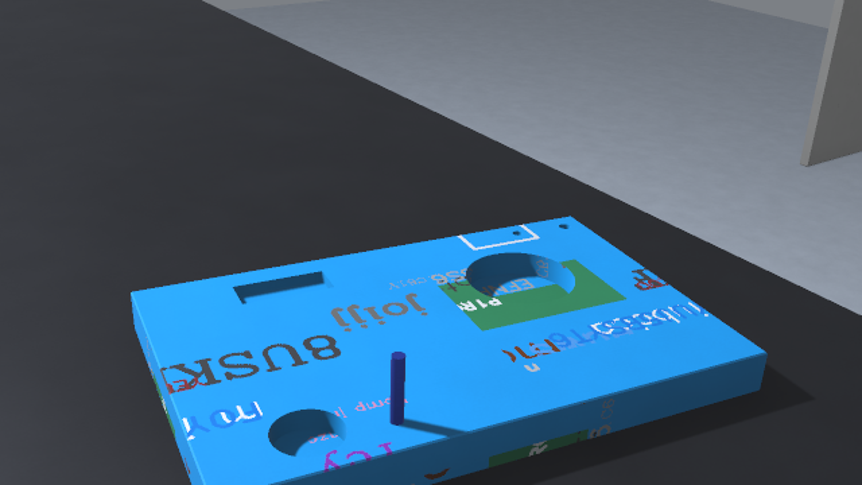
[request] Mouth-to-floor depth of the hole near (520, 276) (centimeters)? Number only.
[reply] 1
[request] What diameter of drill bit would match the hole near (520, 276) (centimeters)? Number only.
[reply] 4
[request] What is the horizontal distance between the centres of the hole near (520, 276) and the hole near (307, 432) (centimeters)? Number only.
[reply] 12
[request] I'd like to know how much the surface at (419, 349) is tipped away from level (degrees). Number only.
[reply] 0
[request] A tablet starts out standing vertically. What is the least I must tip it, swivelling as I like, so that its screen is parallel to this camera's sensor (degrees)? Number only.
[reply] 26
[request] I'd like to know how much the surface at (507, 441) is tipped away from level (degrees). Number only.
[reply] 90
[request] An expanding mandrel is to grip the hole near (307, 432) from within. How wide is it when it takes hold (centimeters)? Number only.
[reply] 2
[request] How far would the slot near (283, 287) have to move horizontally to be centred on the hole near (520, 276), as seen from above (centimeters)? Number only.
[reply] 9
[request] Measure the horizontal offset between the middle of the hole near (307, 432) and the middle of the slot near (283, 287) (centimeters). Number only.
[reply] 9
